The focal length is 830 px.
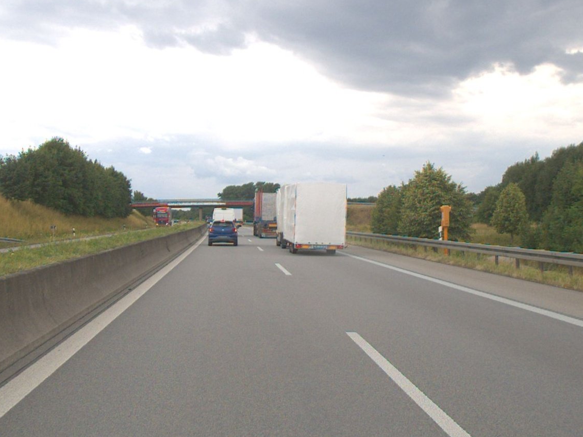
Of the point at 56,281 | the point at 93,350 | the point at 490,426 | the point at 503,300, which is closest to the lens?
the point at 490,426

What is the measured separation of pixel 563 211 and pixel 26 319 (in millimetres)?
59255

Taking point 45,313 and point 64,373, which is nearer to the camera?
point 64,373

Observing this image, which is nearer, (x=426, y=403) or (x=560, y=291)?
(x=426, y=403)

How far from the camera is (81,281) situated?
13632 millimetres

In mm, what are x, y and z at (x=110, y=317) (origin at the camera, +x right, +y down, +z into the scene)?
(-2816, 1467, 12817)

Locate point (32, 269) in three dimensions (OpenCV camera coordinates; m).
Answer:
(-3.51, 0.65, 11.14)

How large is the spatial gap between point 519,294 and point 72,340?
35.4 feet

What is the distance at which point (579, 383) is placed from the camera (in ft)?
26.7

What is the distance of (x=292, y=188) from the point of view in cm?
3807

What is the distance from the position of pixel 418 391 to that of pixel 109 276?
10.1m

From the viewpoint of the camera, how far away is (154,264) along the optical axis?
82.8ft

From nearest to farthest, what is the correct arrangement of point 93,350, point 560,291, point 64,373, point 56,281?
point 64,373 < point 93,350 < point 56,281 < point 560,291

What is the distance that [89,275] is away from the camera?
14482mm

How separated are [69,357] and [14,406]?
7.98 feet

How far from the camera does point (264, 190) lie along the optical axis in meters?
68.6

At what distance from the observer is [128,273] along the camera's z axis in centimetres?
1938

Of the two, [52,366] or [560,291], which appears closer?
[52,366]

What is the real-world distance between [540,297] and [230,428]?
12.4 m

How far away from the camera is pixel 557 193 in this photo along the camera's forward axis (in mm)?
63866

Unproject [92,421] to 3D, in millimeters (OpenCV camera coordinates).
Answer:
(-1506, 1460, 6220)

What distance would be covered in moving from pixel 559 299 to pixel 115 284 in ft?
29.3

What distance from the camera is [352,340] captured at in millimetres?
10674
